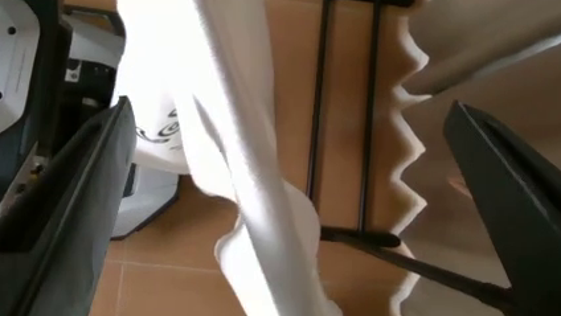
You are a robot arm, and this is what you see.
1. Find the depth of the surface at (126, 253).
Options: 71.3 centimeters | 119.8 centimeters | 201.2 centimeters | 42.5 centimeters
119.8 centimeters
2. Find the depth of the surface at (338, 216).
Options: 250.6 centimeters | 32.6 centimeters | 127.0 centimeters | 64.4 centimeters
127.0 centimeters
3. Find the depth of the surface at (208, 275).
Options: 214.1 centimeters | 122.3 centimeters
122.3 centimeters
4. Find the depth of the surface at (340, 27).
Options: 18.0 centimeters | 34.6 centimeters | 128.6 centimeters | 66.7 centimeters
128.6 centimeters
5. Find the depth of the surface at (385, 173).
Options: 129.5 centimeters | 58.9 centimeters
129.5 centimeters
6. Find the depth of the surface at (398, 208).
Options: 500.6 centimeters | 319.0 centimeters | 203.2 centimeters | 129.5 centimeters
129.5 centimeters
